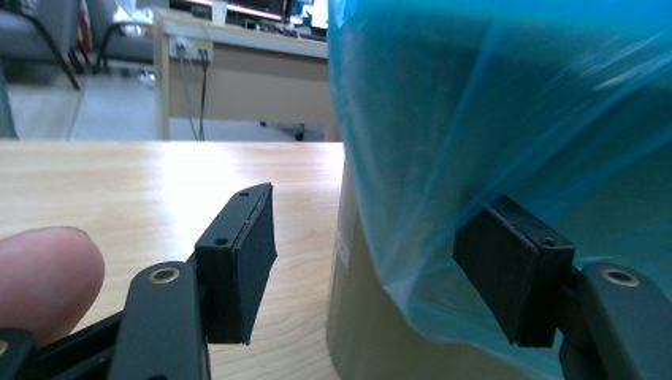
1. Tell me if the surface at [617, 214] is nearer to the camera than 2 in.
no
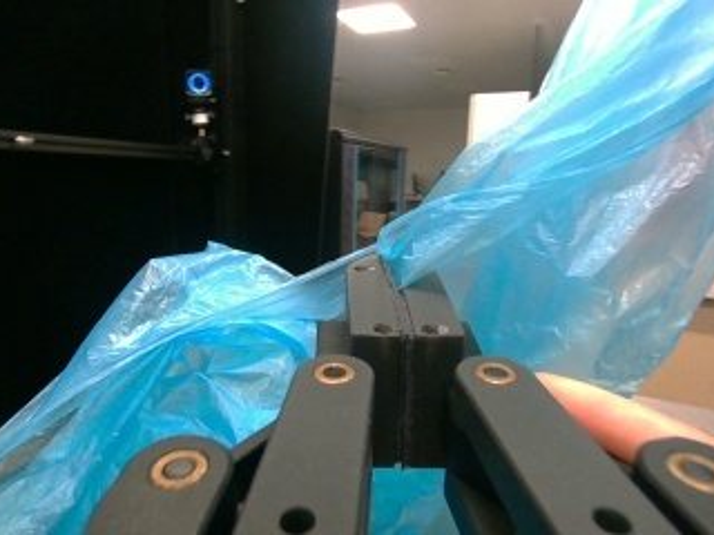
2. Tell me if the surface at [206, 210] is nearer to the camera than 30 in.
no
